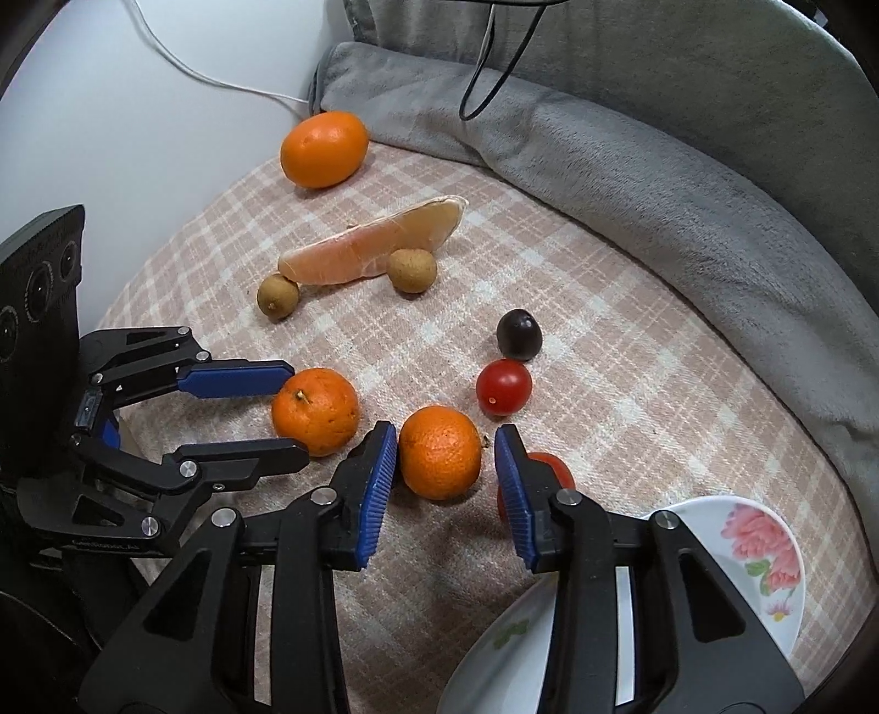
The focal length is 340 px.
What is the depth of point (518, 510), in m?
0.080
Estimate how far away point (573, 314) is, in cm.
16.9
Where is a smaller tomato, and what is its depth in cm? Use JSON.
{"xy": [505, 383], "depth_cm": 13.4}
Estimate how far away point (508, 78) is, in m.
0.188
